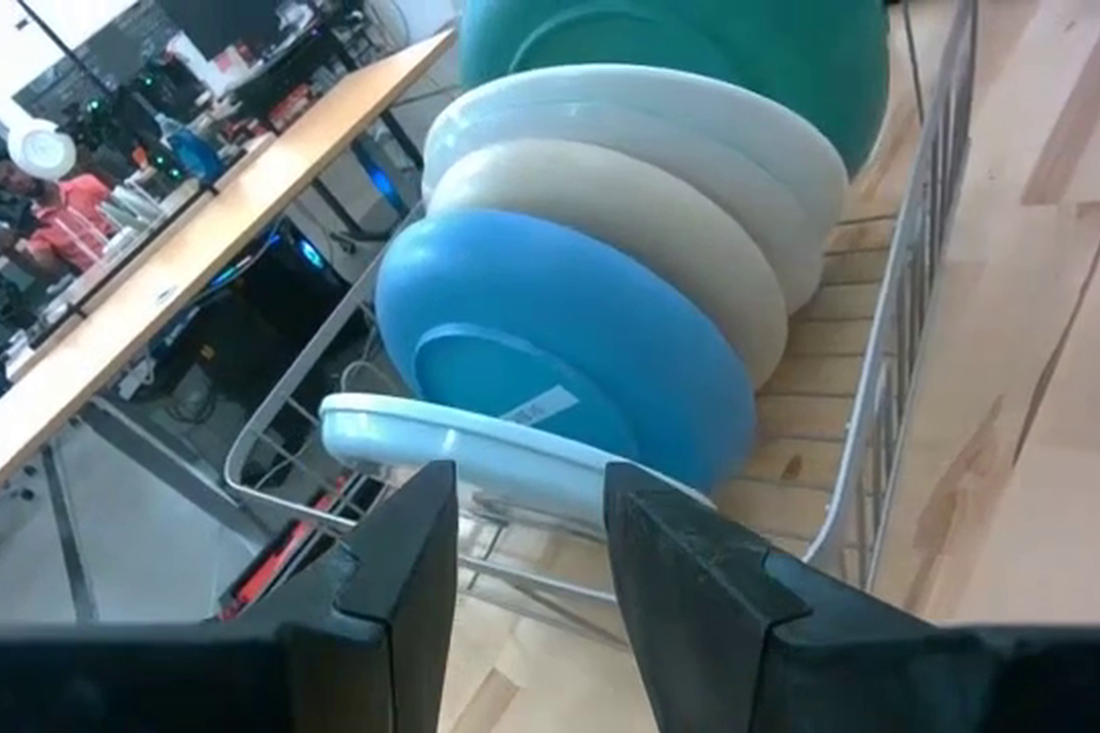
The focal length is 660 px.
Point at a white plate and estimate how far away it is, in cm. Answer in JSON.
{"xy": [563, 182], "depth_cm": 27.3}
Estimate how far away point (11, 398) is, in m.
1.946
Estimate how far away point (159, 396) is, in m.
2.144
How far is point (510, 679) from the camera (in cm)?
34.3
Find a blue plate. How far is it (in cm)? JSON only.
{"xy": [540, 336], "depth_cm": 25.1}
